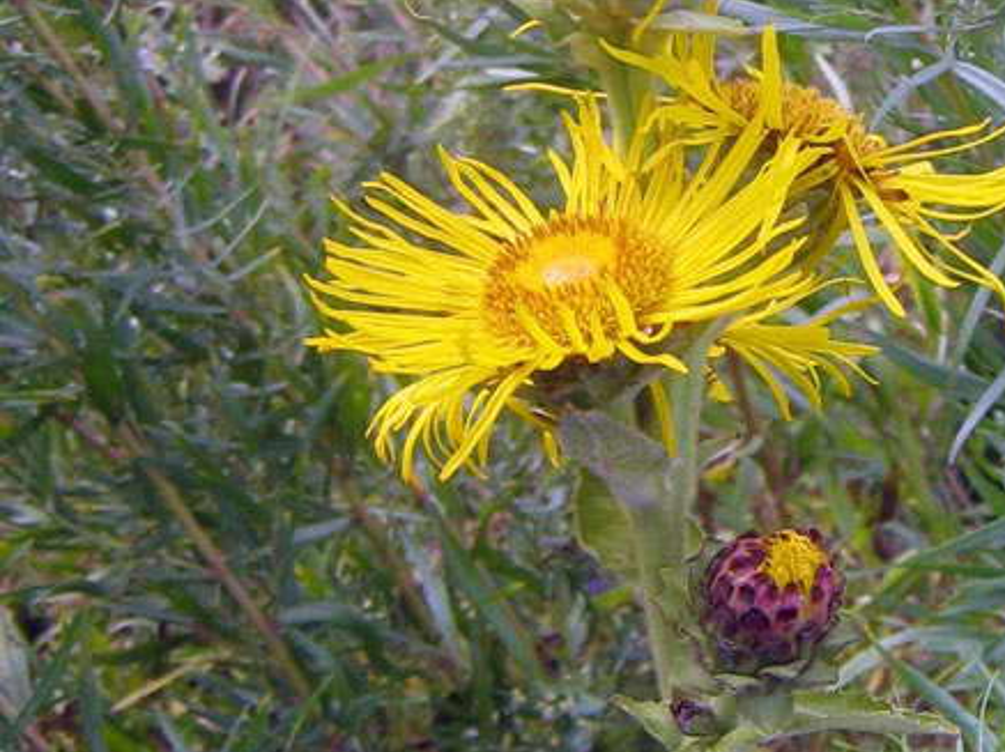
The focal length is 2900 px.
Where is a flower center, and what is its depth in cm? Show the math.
Position in the image: (576, 288)
Edges: (484, 316), (672, 263)
Size in pixels = √((672 − 484)² + (316 − 263)²) = 195 px
Actual size ≈ 2.9 cm
Depth = focal length × actual size ÷ size in pixels = 2900 × 2.9 ÷ 195 = 43.1 cm
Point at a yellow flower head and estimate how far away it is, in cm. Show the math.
Position in the image: (569, 286)
Edges: (311, 341), (799, 244)
Size in pixels = √((799 − 311)² + (341 − 244)²) = 498 px
Actual size ≈ 7.4 cm
Depth = focal length × actual size ÷ size in pixels = 2900 × 7.4 ÷ 498 = 43.1 cm
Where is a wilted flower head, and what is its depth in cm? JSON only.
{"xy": [854, 164], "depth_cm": 44.7}
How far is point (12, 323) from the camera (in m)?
0.560
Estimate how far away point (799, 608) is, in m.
0.411
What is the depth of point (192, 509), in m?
0.589
